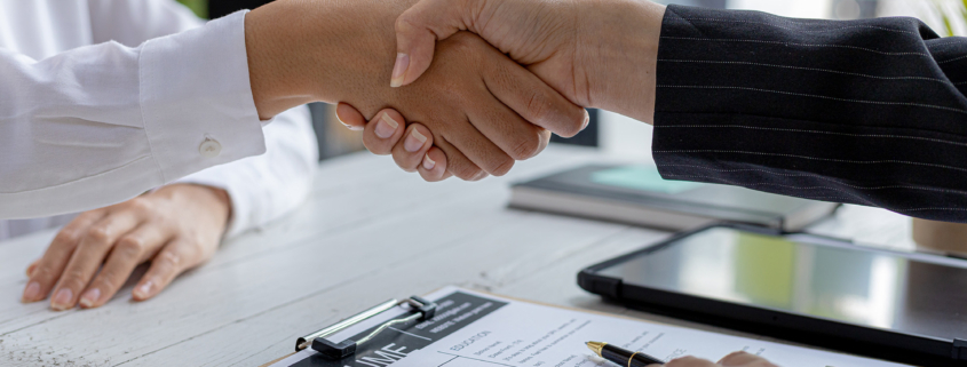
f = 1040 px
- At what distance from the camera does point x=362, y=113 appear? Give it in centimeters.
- 66.0 cm
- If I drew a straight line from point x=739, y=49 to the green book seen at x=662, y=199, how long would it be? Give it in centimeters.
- 25.3 cm
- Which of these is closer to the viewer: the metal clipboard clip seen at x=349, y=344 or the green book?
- The metal clipboard clip
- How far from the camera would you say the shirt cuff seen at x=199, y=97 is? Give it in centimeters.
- 58.8 cm
